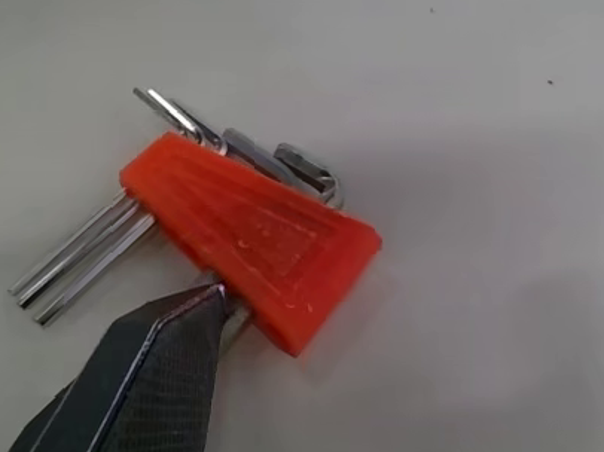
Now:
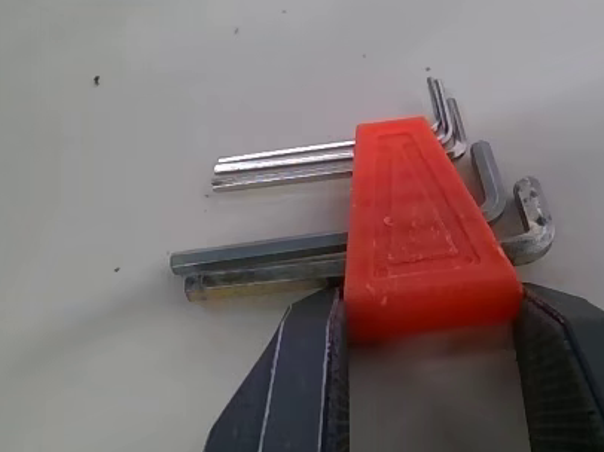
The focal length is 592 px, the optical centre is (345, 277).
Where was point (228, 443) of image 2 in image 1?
on the gripper
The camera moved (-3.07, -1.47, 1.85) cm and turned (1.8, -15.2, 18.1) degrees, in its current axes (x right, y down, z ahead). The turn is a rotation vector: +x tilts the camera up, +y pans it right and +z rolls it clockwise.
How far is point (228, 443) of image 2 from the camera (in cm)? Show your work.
In image 1: it moves with the camera, so can't triangulate
Estimated depth ≈ 6.4 cm
